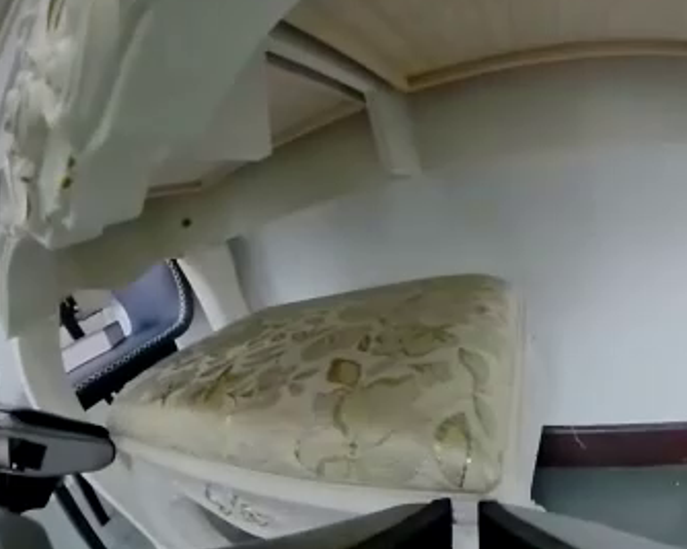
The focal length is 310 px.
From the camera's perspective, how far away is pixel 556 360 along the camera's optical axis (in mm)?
371

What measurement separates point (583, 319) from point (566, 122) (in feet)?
0.861

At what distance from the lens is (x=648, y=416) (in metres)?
0.289

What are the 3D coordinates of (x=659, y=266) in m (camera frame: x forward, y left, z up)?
(0.266, -0.384, 0.038)

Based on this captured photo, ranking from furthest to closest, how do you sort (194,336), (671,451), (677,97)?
1. (194,336)
2. (671,451)
3. (677,97)

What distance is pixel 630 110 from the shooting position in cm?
25.5

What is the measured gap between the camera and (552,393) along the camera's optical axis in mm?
384

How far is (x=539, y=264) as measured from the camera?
0.362 m

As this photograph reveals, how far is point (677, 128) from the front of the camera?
0.224m

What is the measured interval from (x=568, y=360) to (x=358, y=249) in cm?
37.1

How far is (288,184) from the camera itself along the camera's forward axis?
1.665 feet

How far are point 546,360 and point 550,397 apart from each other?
73 mm

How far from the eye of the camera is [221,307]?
62.5cm

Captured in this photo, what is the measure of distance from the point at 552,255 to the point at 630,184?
0.450 ft

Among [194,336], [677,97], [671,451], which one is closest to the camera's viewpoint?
[677,97]

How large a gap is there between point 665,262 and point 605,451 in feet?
1.106

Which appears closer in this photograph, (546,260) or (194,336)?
(546,260)

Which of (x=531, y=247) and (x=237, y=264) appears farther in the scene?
(x=237, y=264)

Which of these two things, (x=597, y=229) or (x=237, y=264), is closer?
(x=597, y=229)

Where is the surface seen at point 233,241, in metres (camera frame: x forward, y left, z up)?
(0.675, 0.221, 0.069)

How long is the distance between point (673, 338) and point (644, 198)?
0.669 ft

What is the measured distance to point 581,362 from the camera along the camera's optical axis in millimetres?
348

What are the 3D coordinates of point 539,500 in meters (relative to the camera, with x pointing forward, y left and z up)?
(0.340, -0.293, -0.361)
